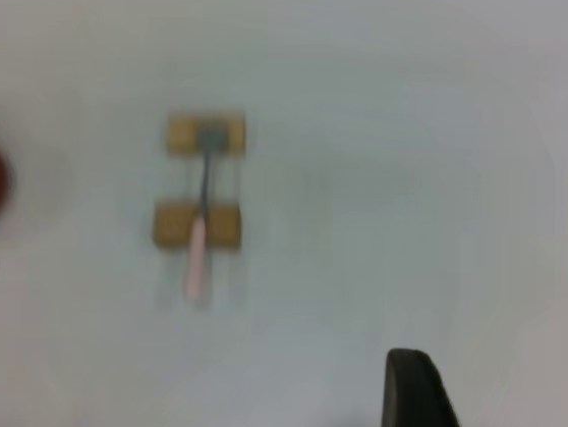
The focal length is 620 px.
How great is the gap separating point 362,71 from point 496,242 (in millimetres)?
182

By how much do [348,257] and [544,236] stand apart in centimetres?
14.6

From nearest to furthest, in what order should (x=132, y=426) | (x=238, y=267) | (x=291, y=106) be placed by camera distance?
(x=132, y=426)
(x=238, y=267)
(x=291, y=106)

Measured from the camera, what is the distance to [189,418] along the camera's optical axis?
411 millimetres

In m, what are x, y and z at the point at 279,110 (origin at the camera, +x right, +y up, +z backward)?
(-0.004, 0.086, -0.518)

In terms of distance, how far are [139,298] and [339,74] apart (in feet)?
0.82

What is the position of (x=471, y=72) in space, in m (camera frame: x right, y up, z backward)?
(0.159, 0.119, -0.536)

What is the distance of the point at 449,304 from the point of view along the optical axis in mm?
447

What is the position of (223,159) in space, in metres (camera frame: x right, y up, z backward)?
(-0.049, 0.044, -0.498)

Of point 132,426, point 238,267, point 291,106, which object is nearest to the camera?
point 132,426

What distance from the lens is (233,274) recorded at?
45.5cm

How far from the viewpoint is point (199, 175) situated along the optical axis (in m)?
0.49

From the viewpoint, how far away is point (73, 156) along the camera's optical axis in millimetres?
497

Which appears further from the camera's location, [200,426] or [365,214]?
[365,214]

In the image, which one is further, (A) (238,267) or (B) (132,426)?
(A) (238,267)

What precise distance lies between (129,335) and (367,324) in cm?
16.9

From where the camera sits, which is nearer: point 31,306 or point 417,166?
point 31,306

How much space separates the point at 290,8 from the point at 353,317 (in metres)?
0.29

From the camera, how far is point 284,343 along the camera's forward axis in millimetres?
433

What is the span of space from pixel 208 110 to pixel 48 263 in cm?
17.7

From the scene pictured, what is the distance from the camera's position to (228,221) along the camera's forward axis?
0.44 meters

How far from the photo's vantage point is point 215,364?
1.399 ft

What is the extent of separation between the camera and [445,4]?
0.56m
